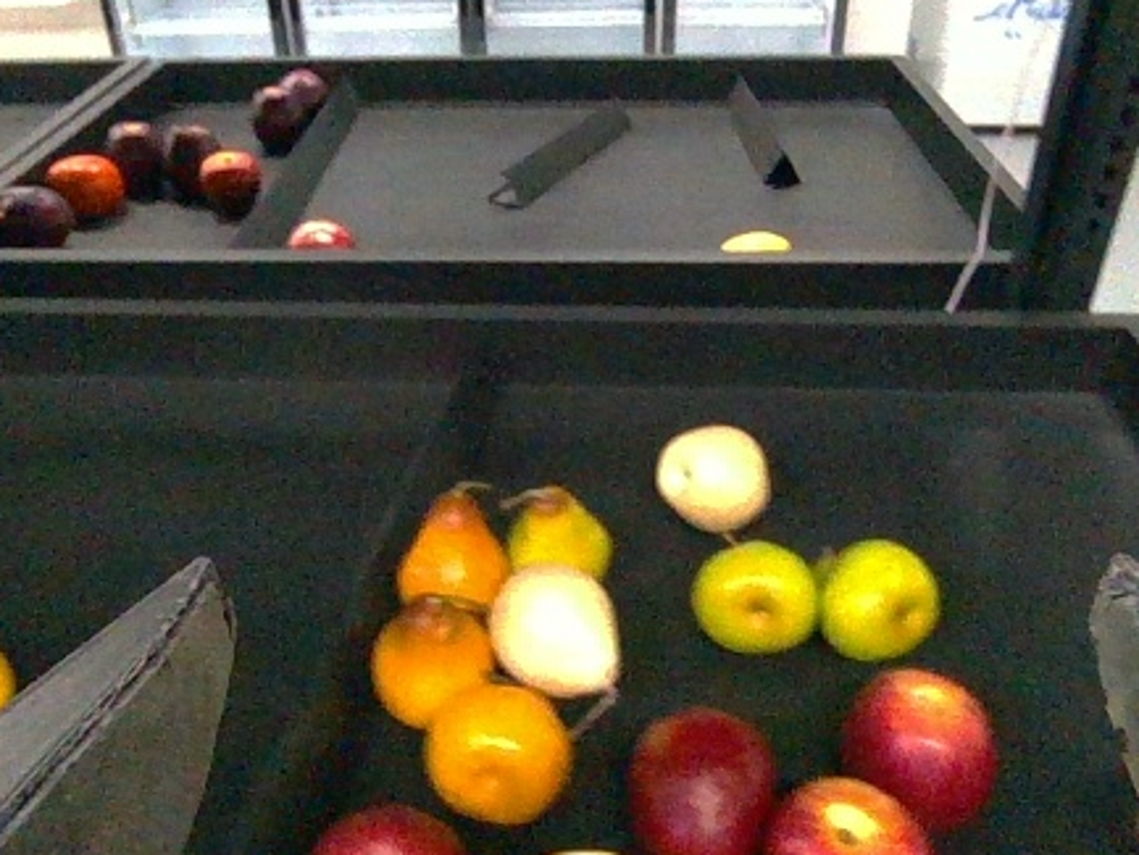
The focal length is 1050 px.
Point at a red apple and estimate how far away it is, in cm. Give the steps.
Pixel: (701, 772)
Edge pixels: (630, 772), (767, 817)
Span in the image = √((767 − 630)² + (817 − 772)²) = 144 px
Actual span ≈ 7.1 cm
Depth = focal length × actual span ÷ span in the image = 1050 × 7.1 ÷ 144 = 51.8 cm
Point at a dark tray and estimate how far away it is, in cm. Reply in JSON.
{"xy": [1035, 469], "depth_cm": 80.8}
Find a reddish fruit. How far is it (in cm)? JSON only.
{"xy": [916, 732], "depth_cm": 53.8}
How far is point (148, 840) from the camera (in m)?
0.084
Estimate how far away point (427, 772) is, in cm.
58.2
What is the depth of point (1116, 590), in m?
0.096
